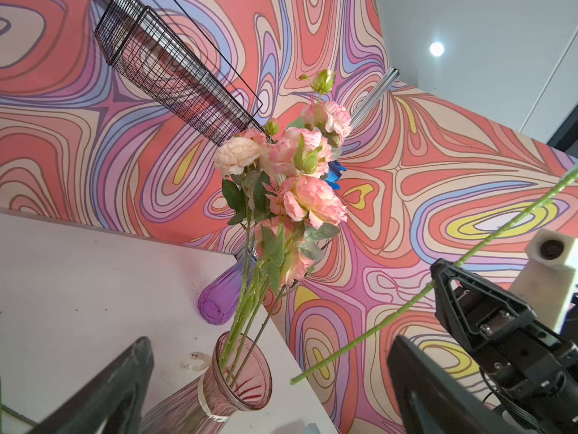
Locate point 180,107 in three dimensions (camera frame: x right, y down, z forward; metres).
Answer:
(-0.271, -0.253, 0.576)

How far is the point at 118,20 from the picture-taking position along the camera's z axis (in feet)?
1.347

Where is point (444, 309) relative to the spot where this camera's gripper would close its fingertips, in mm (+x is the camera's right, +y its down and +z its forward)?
(165, 38, 166)

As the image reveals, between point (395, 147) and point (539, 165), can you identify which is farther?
point (395, 147)

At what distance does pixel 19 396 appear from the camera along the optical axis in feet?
0.969

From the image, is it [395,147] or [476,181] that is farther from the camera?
[395,147]

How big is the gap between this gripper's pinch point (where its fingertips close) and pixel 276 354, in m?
0.767

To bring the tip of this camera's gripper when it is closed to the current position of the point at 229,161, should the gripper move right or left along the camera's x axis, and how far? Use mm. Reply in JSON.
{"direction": "left", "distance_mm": 73}

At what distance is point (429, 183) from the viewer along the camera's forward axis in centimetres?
82.0

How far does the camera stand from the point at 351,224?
2.980 ft

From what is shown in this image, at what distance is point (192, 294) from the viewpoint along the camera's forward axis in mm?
678

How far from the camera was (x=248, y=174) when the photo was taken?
33.4cm

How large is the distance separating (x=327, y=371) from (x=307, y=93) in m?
0.869

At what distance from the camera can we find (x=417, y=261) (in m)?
0.785

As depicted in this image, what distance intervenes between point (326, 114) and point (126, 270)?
0.568 m

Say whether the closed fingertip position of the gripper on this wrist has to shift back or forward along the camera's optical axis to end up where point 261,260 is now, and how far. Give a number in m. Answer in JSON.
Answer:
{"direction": "forward", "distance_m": 0.206}

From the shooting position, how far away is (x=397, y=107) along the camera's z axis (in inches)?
36.71

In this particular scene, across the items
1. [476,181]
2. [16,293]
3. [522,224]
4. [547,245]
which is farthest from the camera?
[476,181]

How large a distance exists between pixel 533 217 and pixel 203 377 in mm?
862

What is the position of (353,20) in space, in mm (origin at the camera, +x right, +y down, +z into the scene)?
(193, -558, 745)

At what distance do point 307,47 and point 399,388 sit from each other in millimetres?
805

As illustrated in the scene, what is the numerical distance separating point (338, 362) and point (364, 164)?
656 mm

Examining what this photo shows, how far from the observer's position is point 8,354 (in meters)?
0.312

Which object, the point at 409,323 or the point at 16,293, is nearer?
the point at 16,293

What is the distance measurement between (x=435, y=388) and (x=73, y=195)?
0.729 metres

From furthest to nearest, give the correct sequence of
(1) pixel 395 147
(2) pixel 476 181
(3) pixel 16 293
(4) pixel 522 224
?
(1) pixel 395 147
(2) pixel 476 181
(4) pixel 522 224
(3) pixel 16 293

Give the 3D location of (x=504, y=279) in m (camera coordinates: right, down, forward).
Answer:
(0.563, 0.153, 0.686)
